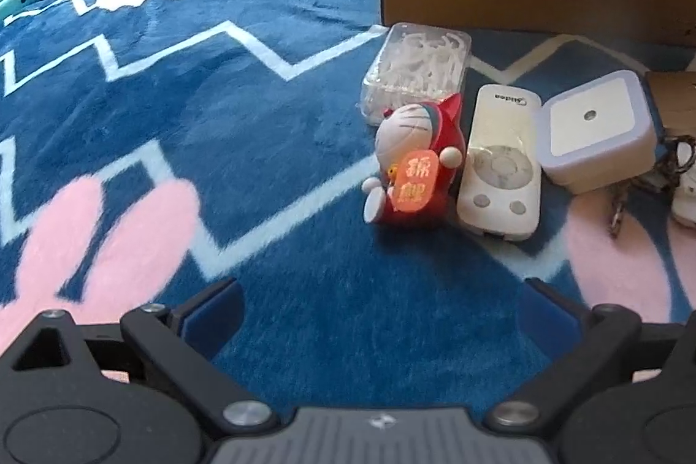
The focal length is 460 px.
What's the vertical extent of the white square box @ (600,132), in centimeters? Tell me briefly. It stands 5.2cm high.
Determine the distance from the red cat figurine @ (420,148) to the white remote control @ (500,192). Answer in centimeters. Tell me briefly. roughly 4.6cm
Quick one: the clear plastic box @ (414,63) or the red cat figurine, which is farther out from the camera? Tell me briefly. Probably the clear plastic box.
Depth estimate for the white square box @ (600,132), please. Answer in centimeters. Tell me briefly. It's 21.6cm away.
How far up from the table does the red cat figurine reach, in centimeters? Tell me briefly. Its top is 4.0cm up.
